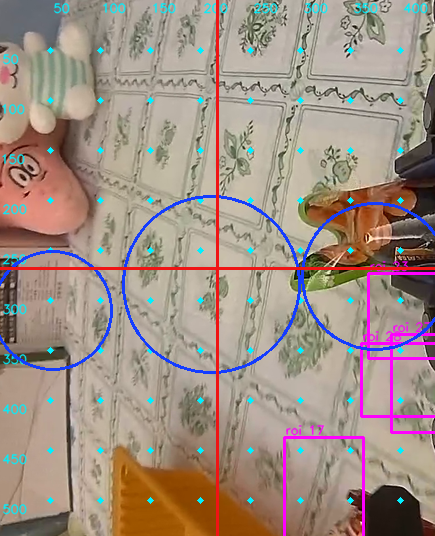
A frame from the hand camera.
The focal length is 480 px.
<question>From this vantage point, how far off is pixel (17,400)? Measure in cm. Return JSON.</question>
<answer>{"answer_cm": 57.2}</answer>
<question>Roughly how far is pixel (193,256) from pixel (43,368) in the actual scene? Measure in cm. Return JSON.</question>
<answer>{"answer_cm": 31.9}</answer>
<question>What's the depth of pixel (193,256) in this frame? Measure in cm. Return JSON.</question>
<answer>{"answer_cm": 37.9}</answer>
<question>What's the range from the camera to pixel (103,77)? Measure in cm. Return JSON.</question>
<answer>{"answer_cm": 50.7}</answer>
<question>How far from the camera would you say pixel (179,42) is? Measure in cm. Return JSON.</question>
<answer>{"answer_cm": 38.4}</answer>
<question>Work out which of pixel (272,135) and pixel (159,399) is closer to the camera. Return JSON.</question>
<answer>{"answer": "pixel (272,135)"}</answer>
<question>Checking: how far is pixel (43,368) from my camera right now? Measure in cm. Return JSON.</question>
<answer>{"answer_cm": 58.4}</answer>
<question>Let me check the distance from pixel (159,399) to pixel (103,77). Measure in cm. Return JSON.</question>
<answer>{"answer_cm": 34.3}</answer>
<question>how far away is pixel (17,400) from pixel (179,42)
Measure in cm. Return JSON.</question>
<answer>{"answer_cm": 46.0}</answer>
